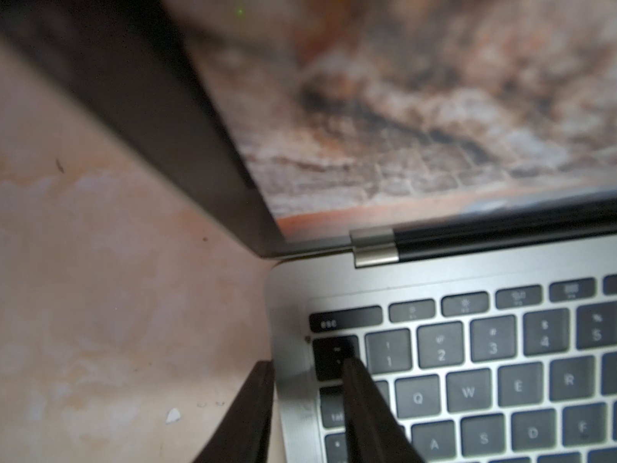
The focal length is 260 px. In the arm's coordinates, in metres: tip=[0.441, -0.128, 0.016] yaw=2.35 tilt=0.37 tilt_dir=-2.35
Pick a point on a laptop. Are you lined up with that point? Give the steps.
Laptop: at (487, 243)
Where the gripper would land: (305, 376)
Offset right in the image ≈ 0.060 m
Offset up in the image ≈ 0.046 m
Image right, in the arm's axes = (cos(yaw), sin(yaw)) = (cos(2.35), sin(2.35)) = (-0.703, 0.711)
Image up, in the arm's axes = (-sin(yaw), cos(yaw)) = (-0.711, -0.703)
Move = offset right × image right + offset up × image up = 0.060 × (-0.703, 0.711) + 0.046 × (-0.711, -0.703) = (-0.075, 0.010) m
Target = tip + move = (0.441, -0.128) + (-0.075, 0.010) = (0.366, -0.118) m
Length of the move = √((-0.075)² + 0.010²) = 0.076 m
Lined up (within 0.02 m)? 0.076 ≥ 0.02, so no
